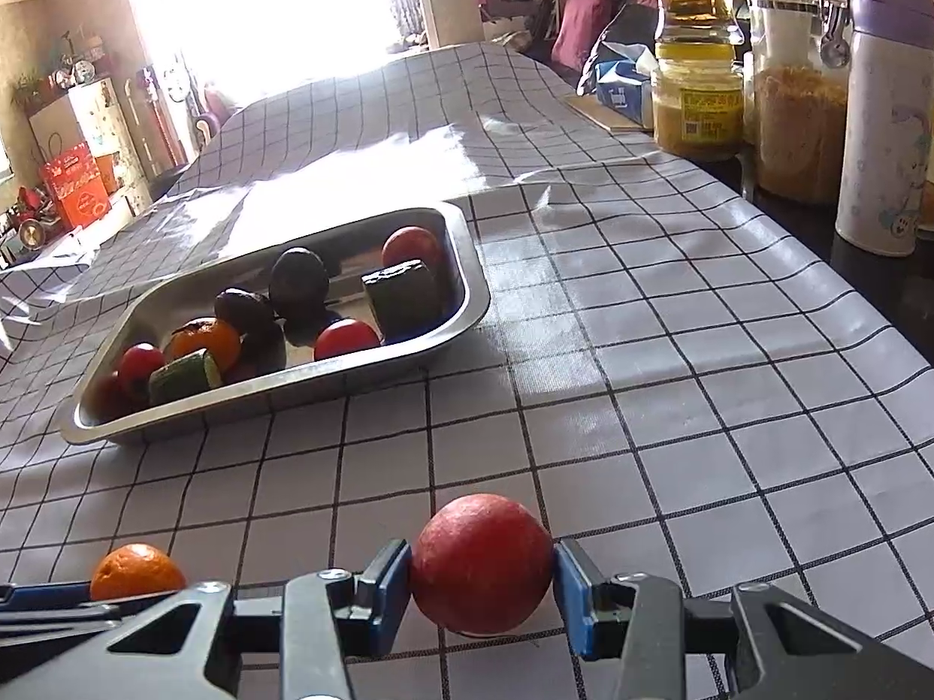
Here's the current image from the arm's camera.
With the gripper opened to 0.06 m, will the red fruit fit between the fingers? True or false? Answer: true
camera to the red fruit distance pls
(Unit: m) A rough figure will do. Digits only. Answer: 0.12
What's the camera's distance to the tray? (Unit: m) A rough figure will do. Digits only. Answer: 0.25
